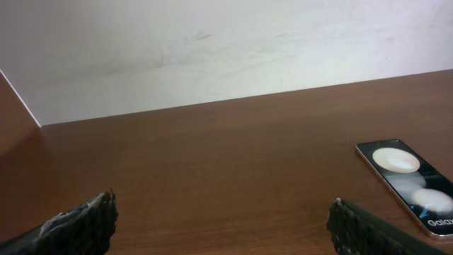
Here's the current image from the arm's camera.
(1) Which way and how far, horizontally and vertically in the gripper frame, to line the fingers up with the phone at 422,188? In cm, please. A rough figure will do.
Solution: Right: 24 centimetres, down: 12 centimetres.
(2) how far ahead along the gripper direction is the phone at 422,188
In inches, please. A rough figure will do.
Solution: About 6 inches.
